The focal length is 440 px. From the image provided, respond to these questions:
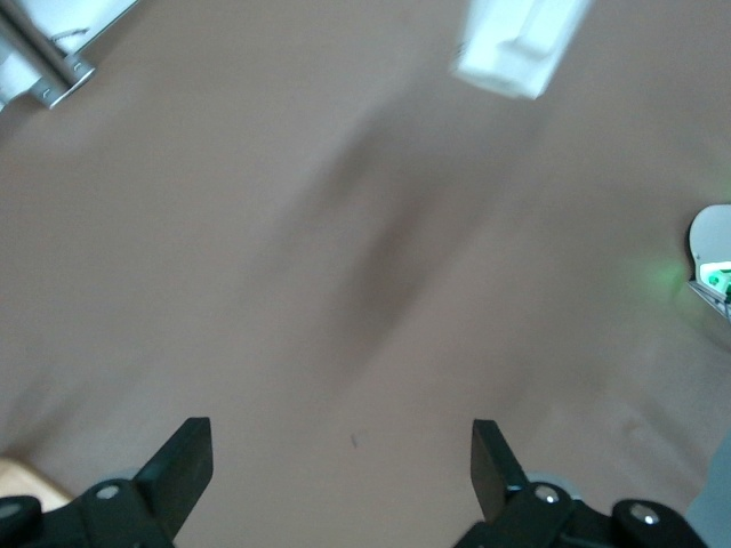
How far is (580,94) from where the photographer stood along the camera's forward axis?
2.550 feet

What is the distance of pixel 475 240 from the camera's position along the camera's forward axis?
71.2cm

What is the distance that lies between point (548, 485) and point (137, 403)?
62.4 cm

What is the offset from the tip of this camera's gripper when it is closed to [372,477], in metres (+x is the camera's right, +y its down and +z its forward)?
(0.016, 0.228, 0.478)

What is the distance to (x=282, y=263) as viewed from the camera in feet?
2.156

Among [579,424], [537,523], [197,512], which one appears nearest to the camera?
[537,523]

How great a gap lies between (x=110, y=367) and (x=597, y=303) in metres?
0.753

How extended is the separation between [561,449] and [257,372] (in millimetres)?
486

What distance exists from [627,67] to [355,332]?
0.691 meters

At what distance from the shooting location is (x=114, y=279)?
616 mm

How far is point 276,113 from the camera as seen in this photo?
2.237ft

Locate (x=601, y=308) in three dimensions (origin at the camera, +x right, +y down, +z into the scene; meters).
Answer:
(0.387, 0.050, 0.734)

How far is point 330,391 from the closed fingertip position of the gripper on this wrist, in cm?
49.5

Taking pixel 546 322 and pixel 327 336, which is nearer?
pixel 327 336

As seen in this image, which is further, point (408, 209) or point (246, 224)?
point (408, 209)

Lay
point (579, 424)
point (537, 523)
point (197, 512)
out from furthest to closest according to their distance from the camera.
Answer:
1. point (579, 424)
2. point (197, 512)
3. point (537, 523)

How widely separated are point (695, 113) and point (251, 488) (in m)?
0.992

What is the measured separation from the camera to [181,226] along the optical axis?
0.639 m

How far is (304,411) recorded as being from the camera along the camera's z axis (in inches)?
25.09

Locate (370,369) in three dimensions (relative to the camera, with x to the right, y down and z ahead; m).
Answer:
(0.002, 0.135, 0.660)

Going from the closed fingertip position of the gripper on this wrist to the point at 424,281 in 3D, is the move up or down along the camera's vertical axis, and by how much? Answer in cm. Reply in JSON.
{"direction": "up", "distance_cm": 5.8}

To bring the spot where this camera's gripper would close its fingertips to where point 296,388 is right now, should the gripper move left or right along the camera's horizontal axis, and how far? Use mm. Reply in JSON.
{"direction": "left", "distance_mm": 95}

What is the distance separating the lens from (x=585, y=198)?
754 mm

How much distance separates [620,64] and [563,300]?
45.5 cm

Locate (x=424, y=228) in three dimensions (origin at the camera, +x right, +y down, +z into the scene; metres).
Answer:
(0.087, -0.079, 0.699)

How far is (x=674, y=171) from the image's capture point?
0.791 meters

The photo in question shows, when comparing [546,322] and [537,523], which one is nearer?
[537,523]
